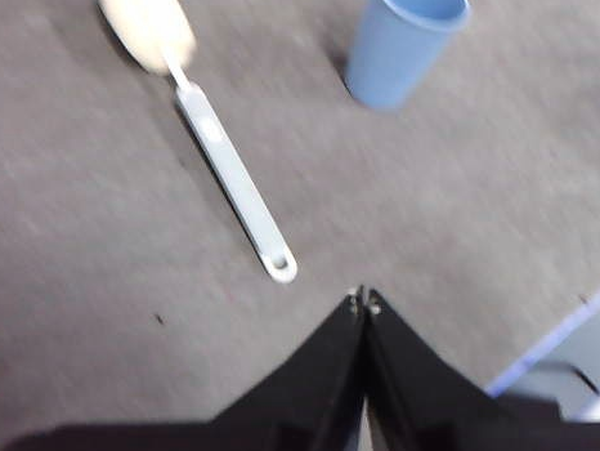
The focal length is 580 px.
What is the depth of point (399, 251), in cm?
43.0
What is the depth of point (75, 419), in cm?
29.8
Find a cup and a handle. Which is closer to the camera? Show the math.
Cup: pixel (386, 48), depth ≈ 46.0 cm
Handle: pixel (278, 260), depth ≈ 38.7 cm
Depths: 38.7 < 46.0
Closer: handle
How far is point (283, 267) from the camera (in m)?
0.39
